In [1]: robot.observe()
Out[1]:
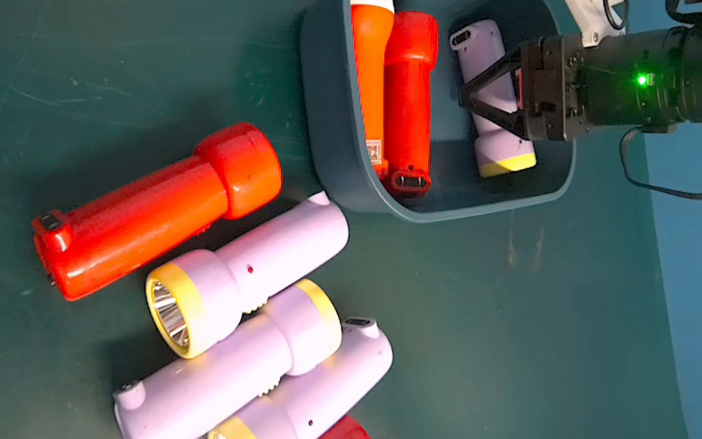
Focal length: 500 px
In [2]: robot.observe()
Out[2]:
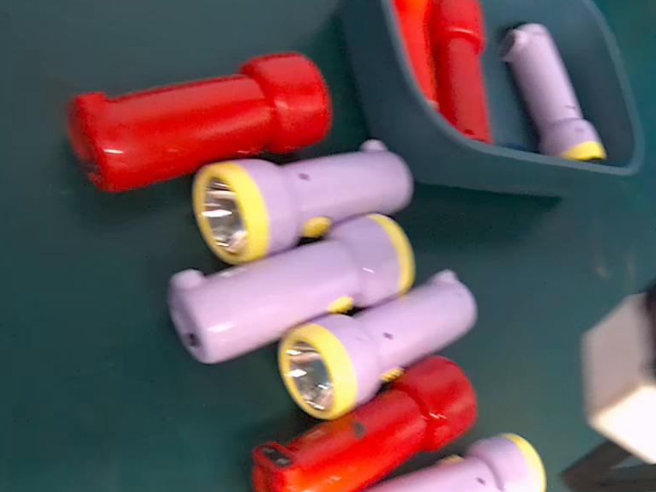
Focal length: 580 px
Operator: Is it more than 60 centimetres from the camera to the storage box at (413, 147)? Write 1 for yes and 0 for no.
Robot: 0
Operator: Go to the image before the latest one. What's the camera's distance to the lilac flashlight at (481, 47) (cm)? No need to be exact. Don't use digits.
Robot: forty-two centimetres
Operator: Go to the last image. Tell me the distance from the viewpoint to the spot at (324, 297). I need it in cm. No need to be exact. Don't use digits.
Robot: thirty centimetres
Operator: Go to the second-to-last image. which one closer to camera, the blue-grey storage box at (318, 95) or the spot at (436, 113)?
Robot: the blue-grey storage box at (318, 95)
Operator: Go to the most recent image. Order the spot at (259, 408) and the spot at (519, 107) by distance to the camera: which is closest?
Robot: the spot at (259, 408)
